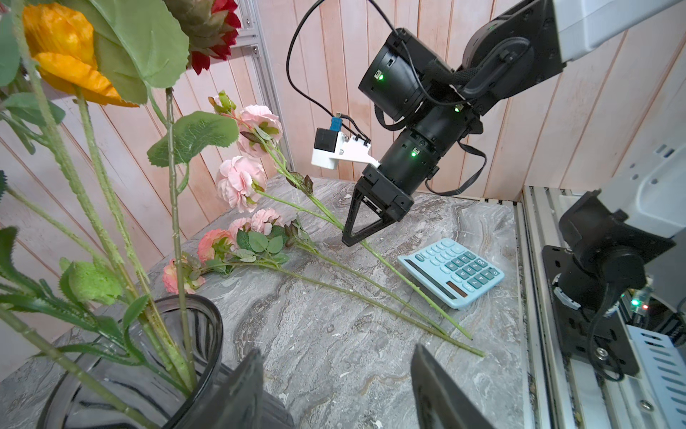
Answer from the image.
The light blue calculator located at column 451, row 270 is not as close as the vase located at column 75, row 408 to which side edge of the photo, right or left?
left
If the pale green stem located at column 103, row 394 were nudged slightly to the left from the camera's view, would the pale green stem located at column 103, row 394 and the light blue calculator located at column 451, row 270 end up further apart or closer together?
further apart
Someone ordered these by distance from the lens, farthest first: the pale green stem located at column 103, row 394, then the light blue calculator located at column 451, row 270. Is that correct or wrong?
wrong
